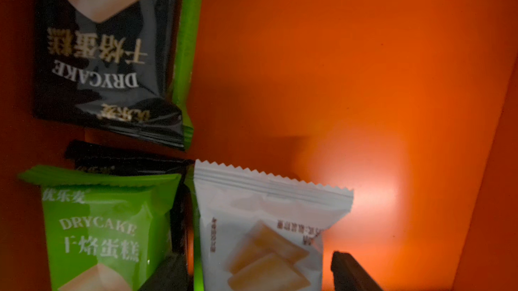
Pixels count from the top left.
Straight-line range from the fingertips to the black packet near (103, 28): 9 centimeters.
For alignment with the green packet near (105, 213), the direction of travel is left.
